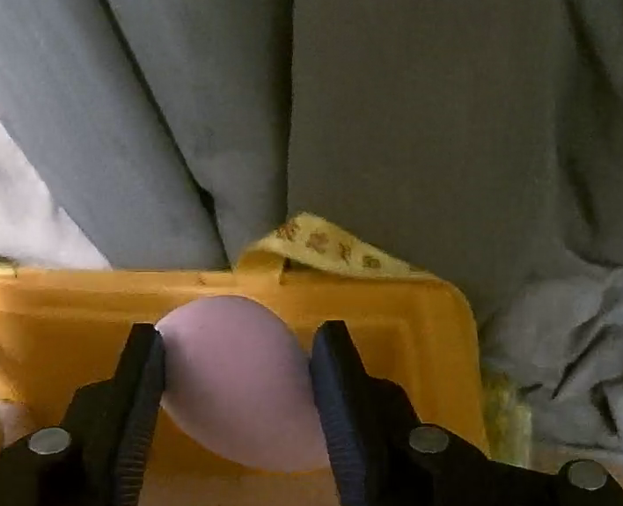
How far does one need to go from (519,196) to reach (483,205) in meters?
0.020

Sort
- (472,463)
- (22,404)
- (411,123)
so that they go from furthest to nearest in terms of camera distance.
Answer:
(22,404) > (411,123) > (472,463)

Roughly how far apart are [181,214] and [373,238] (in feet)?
0.310

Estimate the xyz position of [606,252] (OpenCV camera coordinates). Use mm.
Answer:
(189, 4, 310)

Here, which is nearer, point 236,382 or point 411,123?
point 236,382

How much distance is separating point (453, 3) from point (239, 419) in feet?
0.496

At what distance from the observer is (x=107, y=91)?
21.4 centimetres

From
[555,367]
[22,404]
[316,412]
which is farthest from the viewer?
[555,367]

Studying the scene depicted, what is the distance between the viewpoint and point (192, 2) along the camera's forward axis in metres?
0.196

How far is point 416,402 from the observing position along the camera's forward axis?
0.637ft

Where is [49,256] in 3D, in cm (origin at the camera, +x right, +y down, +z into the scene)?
(-18.3, 0.5, 35.0)

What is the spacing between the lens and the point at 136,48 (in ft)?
0.684

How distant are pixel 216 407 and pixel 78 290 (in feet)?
0.478

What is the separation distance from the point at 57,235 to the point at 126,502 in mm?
321

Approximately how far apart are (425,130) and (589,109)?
4.71 inches

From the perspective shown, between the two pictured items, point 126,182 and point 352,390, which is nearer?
point 352,390

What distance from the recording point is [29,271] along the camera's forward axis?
240 millimetres

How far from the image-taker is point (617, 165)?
0.852 ft

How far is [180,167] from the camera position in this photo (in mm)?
251

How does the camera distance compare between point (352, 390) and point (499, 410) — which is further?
point (499, 410)

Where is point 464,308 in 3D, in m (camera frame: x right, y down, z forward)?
(0.062, 0.023, 0.215)

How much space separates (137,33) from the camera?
0.204 m

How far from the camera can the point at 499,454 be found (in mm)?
292
